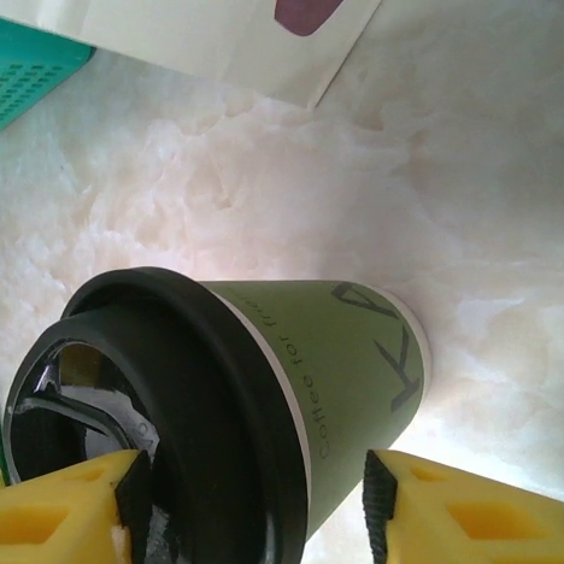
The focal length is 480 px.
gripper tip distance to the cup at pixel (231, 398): 1.7 cm
